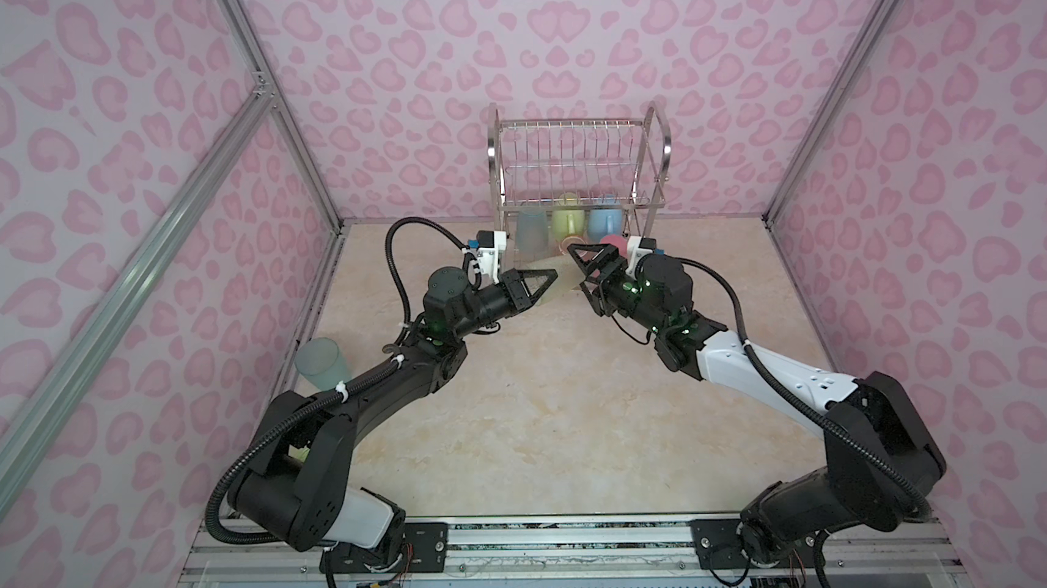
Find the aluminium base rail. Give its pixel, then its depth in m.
(484, 547), 0.759 m
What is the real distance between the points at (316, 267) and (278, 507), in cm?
85.0
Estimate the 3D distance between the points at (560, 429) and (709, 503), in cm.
28.4
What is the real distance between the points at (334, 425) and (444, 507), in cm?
44.6
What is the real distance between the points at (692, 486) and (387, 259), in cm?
65.7
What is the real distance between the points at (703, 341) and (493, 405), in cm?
46.1
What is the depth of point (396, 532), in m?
0.659
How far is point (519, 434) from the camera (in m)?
0.871
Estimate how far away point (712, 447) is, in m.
0.853
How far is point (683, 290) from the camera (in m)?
0.627
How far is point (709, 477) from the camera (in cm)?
82.7
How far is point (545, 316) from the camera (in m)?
1.035
